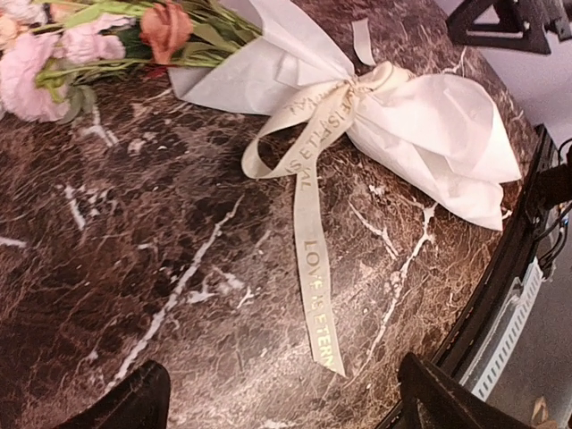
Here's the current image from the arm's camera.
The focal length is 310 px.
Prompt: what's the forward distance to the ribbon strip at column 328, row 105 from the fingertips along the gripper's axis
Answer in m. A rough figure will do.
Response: 0.18 meters

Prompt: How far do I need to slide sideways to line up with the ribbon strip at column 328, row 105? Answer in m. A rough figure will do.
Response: right by 0.04 meters

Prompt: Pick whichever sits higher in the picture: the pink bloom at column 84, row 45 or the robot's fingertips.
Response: the pink bloom at column 84, row 45

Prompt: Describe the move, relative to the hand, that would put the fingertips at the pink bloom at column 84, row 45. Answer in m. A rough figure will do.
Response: left by 0.16 meters, up by 0.14 meters, forward by 0.16 meters

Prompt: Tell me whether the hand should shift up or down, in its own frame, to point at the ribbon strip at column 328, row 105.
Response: up

